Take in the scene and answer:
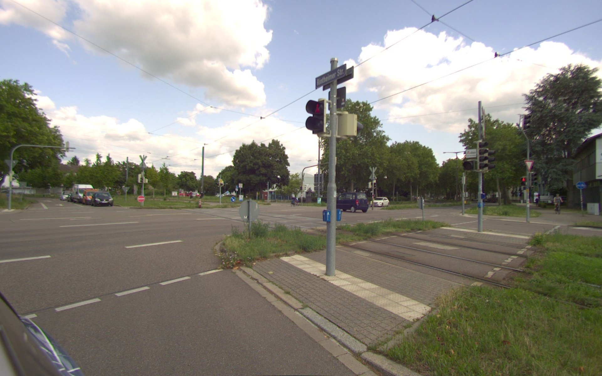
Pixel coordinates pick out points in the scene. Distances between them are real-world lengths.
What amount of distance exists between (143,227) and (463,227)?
46.1 ft

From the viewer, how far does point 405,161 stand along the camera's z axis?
72.6 m

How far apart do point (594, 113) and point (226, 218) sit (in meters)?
43.4

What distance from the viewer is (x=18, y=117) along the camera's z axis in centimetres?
3390

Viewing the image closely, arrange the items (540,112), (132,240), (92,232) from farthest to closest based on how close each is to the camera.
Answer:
(540,112) > (92,232) > (132,240)

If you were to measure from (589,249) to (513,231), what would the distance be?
508 cm

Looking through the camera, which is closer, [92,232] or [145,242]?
[145,242]

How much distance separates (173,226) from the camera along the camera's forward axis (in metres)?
13.0

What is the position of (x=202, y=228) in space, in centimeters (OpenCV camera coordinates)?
(-375, 160, 1252)

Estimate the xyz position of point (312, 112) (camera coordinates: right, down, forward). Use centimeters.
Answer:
(26, -120, 514)

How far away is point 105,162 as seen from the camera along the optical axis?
4517 centimetres

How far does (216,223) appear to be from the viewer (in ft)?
48.6

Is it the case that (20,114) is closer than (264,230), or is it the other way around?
(264,230)

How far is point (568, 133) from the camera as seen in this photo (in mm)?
37146

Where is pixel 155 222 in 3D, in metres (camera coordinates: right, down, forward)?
(-6.69, 1.65, 14.92)

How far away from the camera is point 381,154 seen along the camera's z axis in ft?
177

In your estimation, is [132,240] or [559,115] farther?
[559,115]

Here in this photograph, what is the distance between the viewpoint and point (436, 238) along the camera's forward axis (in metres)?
10.6

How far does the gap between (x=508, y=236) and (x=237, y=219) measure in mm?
12892

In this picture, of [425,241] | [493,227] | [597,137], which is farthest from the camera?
[597,137]

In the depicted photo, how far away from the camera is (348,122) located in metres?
5.40

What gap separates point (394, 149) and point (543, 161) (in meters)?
35.7

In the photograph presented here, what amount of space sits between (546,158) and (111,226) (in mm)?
48605
